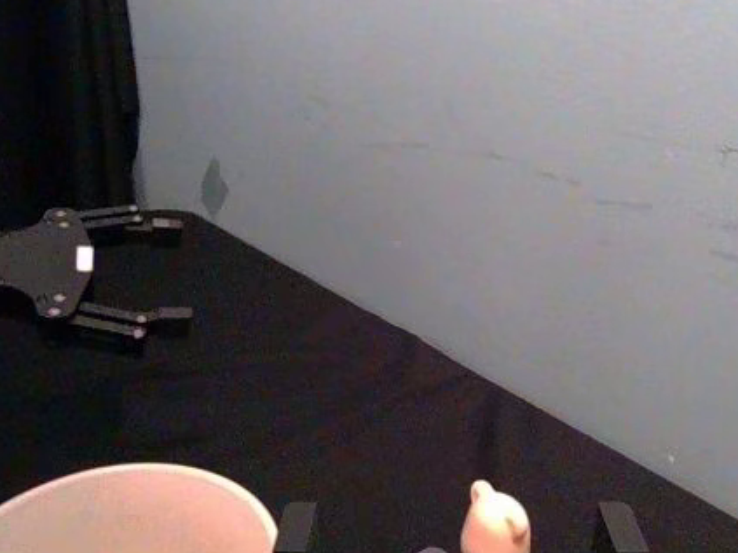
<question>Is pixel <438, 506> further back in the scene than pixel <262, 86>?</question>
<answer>nope</answer>
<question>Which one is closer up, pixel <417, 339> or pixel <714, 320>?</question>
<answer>pixel <714, 320></answer>
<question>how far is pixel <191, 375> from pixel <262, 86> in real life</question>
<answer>approx. 34.1 centimetres</answer>
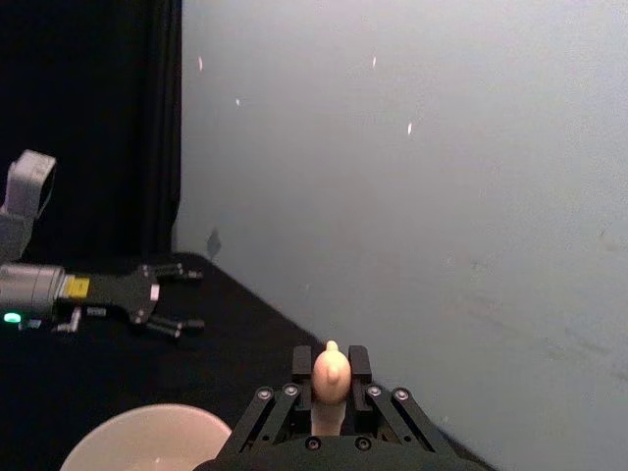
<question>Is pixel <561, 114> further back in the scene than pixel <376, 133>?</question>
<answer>nope</answer>
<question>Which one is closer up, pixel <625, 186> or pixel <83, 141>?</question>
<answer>pixel <625, 186></answer>
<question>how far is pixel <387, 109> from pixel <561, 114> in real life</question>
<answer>approx. 21.3 centimetres</answer>
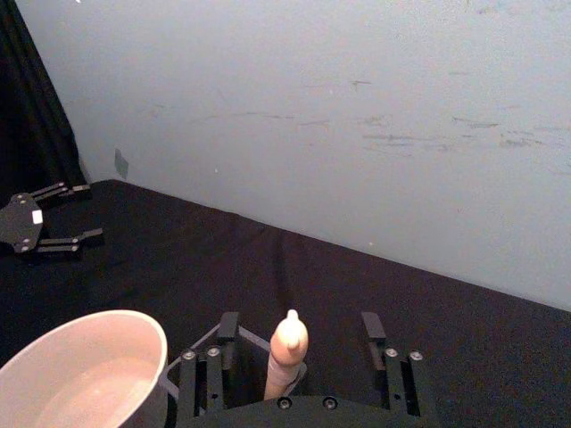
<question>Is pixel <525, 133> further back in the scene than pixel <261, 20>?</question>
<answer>nope</answer>
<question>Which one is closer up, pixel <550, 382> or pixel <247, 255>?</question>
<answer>pixel <550, 382></answer>
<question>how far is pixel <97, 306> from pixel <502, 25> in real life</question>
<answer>approx. 51.1 centimetres</answer>
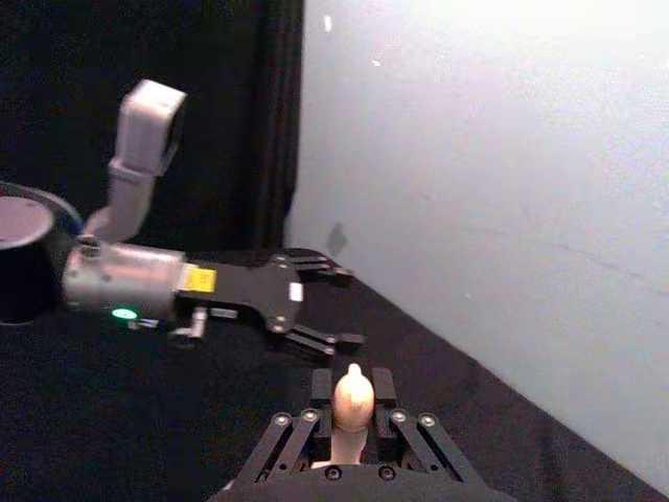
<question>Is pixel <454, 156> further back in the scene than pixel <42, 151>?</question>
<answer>nope</answer>
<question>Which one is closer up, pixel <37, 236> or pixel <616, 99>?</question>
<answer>pixel <37, 236></answer>
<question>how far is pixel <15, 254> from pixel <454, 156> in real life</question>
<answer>approx. 48.5 centimetres</answer>
